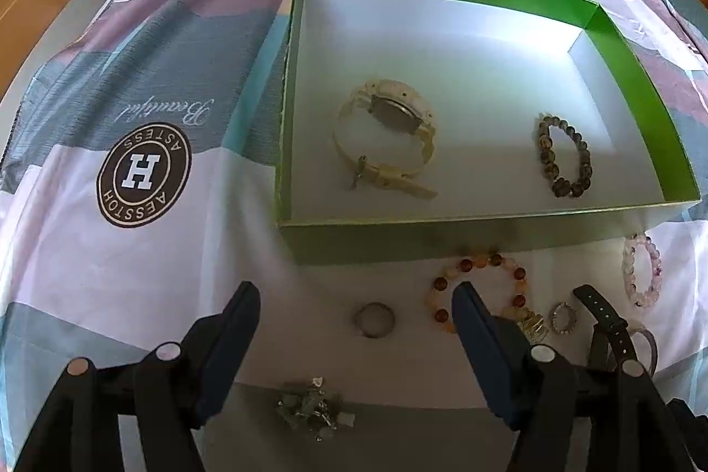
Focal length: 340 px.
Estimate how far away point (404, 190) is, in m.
0.204
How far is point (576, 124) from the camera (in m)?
0.236
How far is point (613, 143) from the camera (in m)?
0.229
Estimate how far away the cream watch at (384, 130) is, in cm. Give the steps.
Physical size ≈ 6.5 cm
Endpoints: (383, 80), (386, 188)
Size in pixels = √((386 - 383)² + (188 - 80)²) = 108 px
Depth = focal length × physical size / size in pixels = 340 × 6.5 / 108 = 20.5 cm
